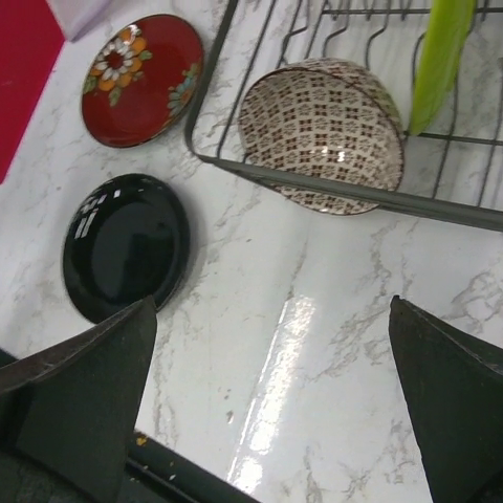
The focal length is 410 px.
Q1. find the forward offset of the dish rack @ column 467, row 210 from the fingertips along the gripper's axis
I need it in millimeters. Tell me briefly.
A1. 69 mm along the approach axis.

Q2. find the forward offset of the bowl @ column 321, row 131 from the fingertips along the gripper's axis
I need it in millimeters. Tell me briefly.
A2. 196 mm along the approach axis.

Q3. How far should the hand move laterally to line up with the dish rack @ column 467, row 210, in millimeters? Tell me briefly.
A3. Something like 100 mm to the right.

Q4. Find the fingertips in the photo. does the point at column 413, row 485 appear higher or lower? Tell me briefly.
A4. In the photo, the point at column 413, row 485 appears lower than the fingertips.

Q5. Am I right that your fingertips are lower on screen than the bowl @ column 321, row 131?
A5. Yes.

